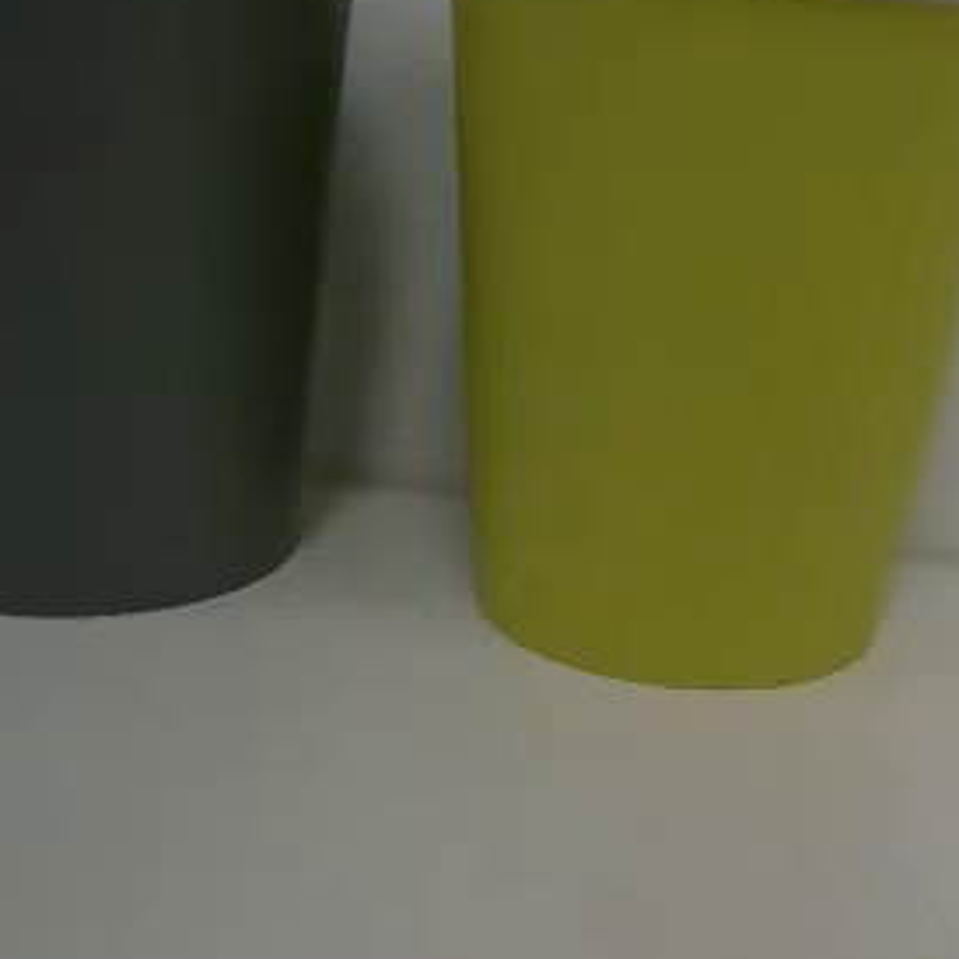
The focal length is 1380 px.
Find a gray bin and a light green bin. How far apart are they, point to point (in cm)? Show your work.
Gray bin: pixel (96, 292), depth ≈ 42.9 cm
Light green bin: pixel (726, 323), depth ≈ 42.1 cm
Gap in the image plane ≈ 19.8 cm
Depth gap = 42.9 - 42.1 = 0.8 cm
Total distance = √(gap in the image plane² + depth gap²) = √(19.8² + 0.8²) = 19.8 cm
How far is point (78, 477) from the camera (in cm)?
45.4
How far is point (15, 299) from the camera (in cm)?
42.1
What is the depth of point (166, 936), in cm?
32.3
